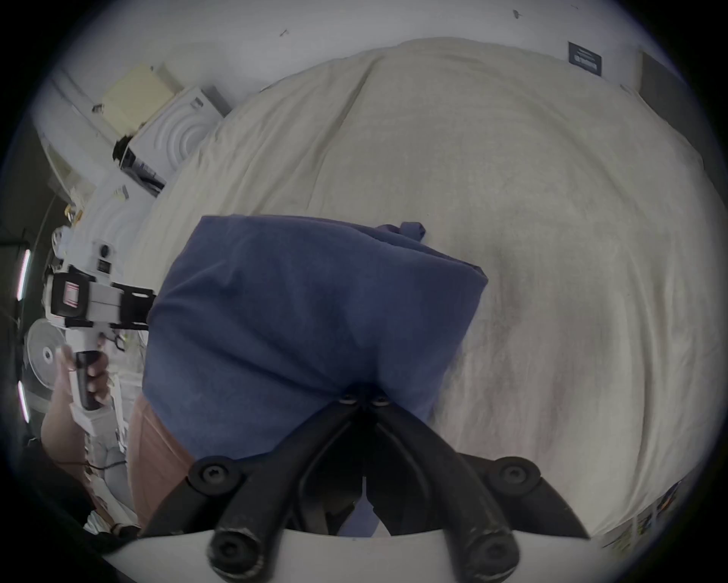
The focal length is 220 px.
what is distance of the point at (421, 198) to the camera
Give it in centimetres. Just the number.
13.8

How far from the camera would you say the point at (347, 184) is? Give it in centimetres. Just the number.
16.4

Give me the range from the camera to the point at (526, 141). Give it in centimetres. Just the number.
12.2

Find the depth of the point at (309, 248). Give it in centimetres. Just the number.
12.6

Length of the straight line joining the point at (474, 434) and the point at (440, 457)? Give it in centimetres. Just the number.
5.1

At what distance from the camera does the point at (417, 125) appear? Give it in centimetres. Just the number.
16.5

Report the point-to-point distance between the point at (421, 198) and the point at (526, 141). Give it in centimetres. Just the number.
12.3

